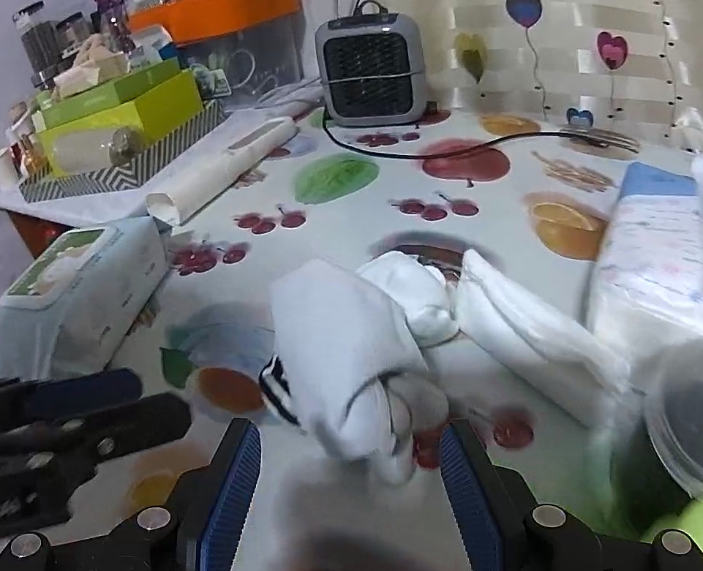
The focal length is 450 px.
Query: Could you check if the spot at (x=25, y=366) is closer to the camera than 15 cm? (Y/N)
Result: N
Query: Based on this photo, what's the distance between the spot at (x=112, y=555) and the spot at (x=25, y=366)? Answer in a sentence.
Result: In the real scene, the spot at (x=112, y=555) and the spot at (x=25, y=366) are separated by 23.5 cm, point to point.
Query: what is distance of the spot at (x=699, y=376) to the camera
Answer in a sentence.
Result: The spot at (x=699, y=376) has a depth from the camera of 12.8 cm.
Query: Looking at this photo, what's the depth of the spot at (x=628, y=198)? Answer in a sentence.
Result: Along the camera's viewing axis, the spot at (x=628, y=198) is 21.8 cm out.
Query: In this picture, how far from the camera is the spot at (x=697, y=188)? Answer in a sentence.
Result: Measured from the camera, the spot at (x=697, y=188) is 19.6 cm away.
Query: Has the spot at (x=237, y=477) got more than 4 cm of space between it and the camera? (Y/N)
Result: Y
